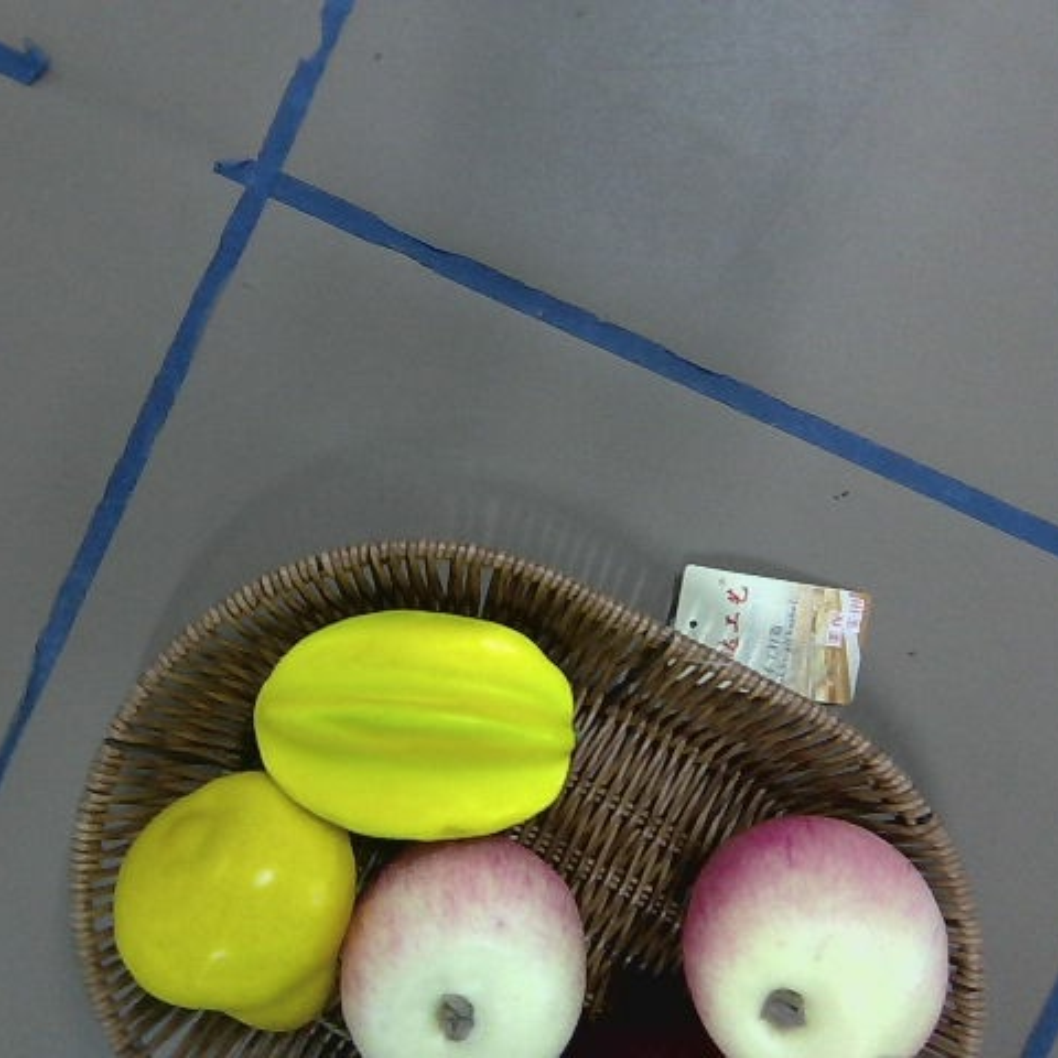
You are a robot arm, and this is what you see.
Ignoring the half of the frame that the part of the basket seen at (697, 750) is missing from, which half remains to look at, left or right?

Right.

If the photo were flipped horizontally, which side would the basket seen at (697, 750) be on, right or left?

Left.

